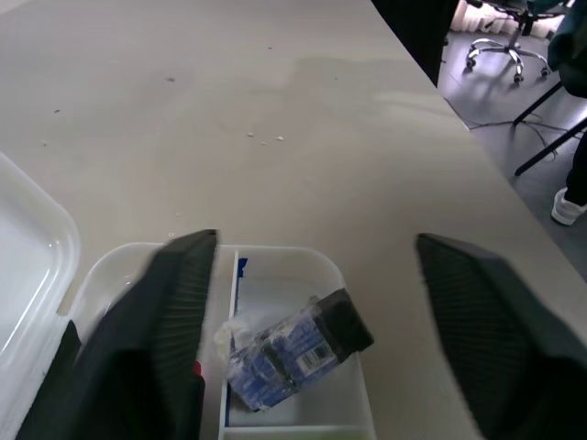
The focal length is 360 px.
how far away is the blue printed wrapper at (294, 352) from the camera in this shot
10.7 centimetres
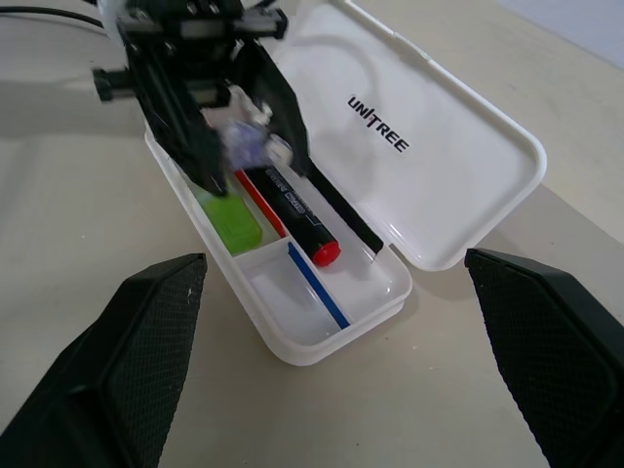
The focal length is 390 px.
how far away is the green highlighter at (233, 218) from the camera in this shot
22.9 centimetres
